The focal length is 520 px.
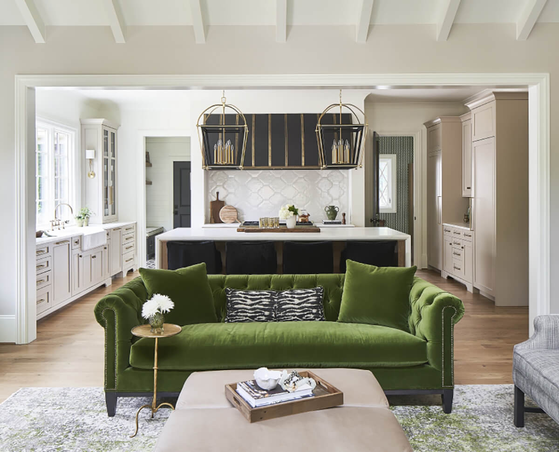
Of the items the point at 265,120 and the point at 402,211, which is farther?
the point at 402,211

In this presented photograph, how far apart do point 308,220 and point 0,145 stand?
163 inches

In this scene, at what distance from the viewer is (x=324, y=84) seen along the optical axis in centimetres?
446

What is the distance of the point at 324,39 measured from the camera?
444 cm

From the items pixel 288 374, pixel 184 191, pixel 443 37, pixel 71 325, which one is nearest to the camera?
pixel 288 374

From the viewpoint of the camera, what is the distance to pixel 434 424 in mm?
2904

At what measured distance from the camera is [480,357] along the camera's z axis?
4.12 m

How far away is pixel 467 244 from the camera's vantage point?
269 inches

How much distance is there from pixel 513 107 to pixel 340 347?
4.26m

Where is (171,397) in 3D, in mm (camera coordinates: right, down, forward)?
(-663, 1053, 3195)

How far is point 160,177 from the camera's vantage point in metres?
10.7

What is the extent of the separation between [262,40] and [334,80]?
2.30ft

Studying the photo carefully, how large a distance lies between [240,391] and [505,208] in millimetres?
4780

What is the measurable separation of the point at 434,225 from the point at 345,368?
5.82 m

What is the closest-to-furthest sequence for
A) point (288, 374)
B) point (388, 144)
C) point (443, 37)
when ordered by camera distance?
point (288, 374) < point (443, 37) < point (388, 144)

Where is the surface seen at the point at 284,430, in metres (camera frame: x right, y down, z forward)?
(0.02, 0.76, 1.95)

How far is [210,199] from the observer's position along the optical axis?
7949mm

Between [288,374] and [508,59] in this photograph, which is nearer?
[288,374]

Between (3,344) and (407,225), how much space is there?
254 inches

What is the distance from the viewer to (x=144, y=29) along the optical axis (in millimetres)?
4422

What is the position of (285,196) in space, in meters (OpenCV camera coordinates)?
(0.09, -0.45, 8.00)

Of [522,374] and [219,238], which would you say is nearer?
[522,374]

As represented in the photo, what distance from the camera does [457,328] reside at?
5023 millimetres
